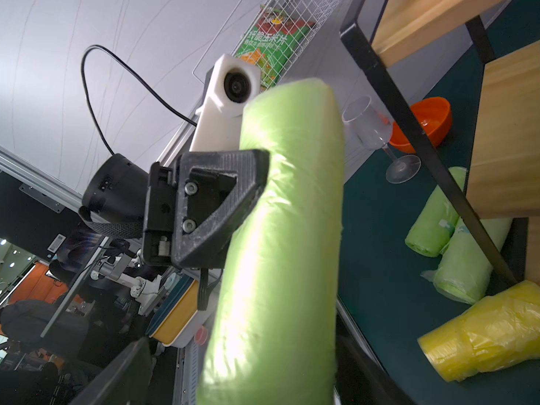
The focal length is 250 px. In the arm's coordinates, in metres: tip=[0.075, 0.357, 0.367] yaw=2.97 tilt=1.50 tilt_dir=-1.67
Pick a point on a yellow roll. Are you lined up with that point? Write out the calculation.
Yellow roll: pixel (518, 326)
Spot straight below the gripper: (237, 357)
Gap right in the picture ≈ 0.102 m
Gap up in the picture ≈ 0.105 m
Picture right, in the arm's axes = (cos(yaw), sin(yaw)) = (cos(2.97), sin(2.97)) = (-0.985, 0.171)
Picture up, in the arm's axes = (-sin(yaw), cos(yaw)) = (-0.171, -0.985)
Move = gap right * picture right + gap up * picture up = 0.102 * (-0.985, 0.171) + 0.105 * (-0.171, -0.985) = (-0.118, -0.086) m
Target = tip + move = (0.075, 0.357) + (-0.118, -0.086) = (-0.043, 0.271) m
Length of the move = sqrt((-0.118)^2 + (-0.086)^2) = 0.146 m
Lined up (within 0.02 m)? 0.146 >= 0.02, so no
